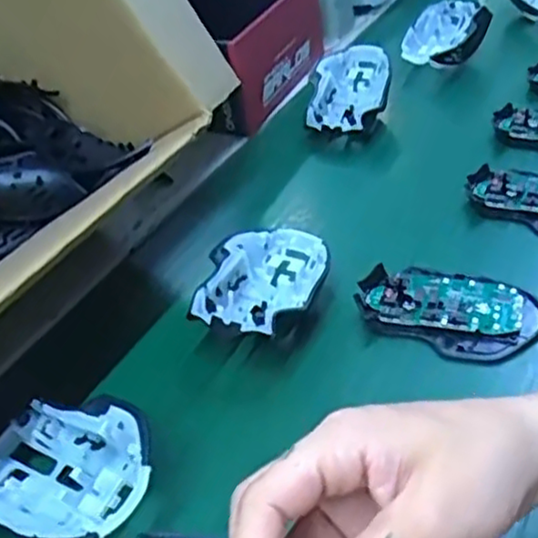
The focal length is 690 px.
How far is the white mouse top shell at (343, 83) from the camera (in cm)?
64.3
